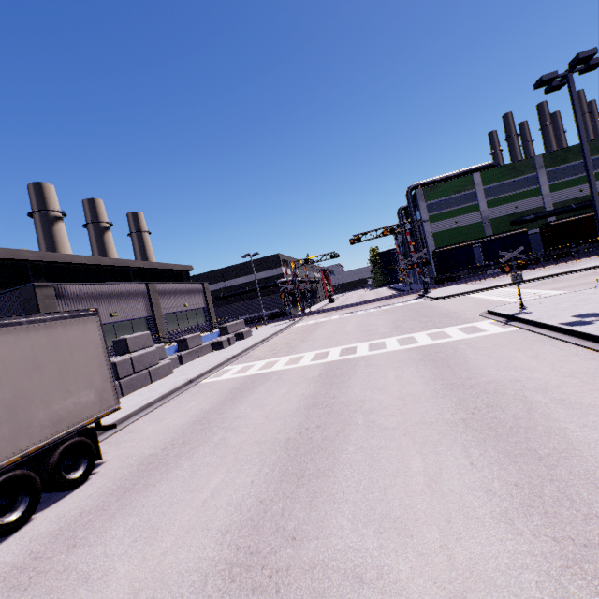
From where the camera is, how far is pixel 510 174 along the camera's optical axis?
4303 cm

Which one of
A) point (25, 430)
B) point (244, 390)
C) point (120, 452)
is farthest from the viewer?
point (244, 390)

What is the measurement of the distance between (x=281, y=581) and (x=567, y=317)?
41.7 feet

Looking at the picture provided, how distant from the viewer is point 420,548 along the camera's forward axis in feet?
11.3

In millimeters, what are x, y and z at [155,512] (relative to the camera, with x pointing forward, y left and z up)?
(5262, 2524, -3741)

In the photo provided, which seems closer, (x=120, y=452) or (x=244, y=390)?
(x=120, y=452)

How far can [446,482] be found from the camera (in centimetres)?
441

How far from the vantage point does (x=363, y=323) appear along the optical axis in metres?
23.6

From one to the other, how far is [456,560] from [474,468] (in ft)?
5.51

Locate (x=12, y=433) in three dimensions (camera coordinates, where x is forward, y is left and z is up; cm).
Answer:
(583, 559, -262)

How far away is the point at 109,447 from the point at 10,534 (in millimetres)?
3349

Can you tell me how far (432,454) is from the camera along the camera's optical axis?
5148 millimetres

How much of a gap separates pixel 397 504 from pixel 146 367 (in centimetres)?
1551

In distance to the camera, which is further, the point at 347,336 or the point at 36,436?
the point at 347,336

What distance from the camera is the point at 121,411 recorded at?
11828 millimetres

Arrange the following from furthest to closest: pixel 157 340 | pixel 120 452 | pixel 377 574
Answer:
pixel 157 340 → pixel 120 452 → pixel 377 574

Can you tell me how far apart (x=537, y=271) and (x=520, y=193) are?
16300mm

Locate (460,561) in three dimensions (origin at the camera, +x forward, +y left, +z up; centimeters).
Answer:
(321, -172, -281)

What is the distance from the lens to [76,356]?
24.2 ft

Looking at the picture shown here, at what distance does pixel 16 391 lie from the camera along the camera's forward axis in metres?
6.04

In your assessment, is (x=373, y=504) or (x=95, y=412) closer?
(x=373, y=504)

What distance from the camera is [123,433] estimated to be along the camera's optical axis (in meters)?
9.89

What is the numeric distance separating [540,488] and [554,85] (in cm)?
1802
